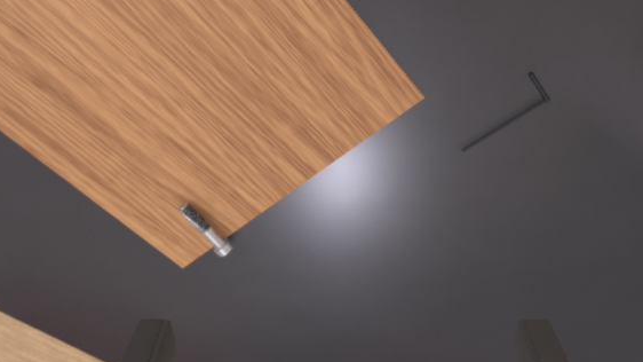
Prompt: How far must the arm move sideways so the gripper is aligned with the bolt at (207, 230)? Measure in inches. Number only. Count left as positive.
Response: +4.3

Prompt: Is the robot's tool lined up with the hex key at (516, 117), allowing 2 in of error?
Response: no

Prompt: Checking alignment with pixel (302, 241): does the arm go left or right?
Response: left

Prompt: In this wrist-cam shot, is pixel (40, 259) right of the fingers?
Response: no

Prompt: remaining gripper advance to the bolt at (207, 230)? Measure in inches. Number only.
Response: 9.7

Prompt: what sideways move puts the gripper in line with pixel (565, 100)? Measure in inches. Number only. Count left as positive.
Response: -6.2

Prompt: How much does the wrist need to advance for the fingertips to be even with the hex key at (516, 117)? Measure in inches. Number only.
Response: 9.7

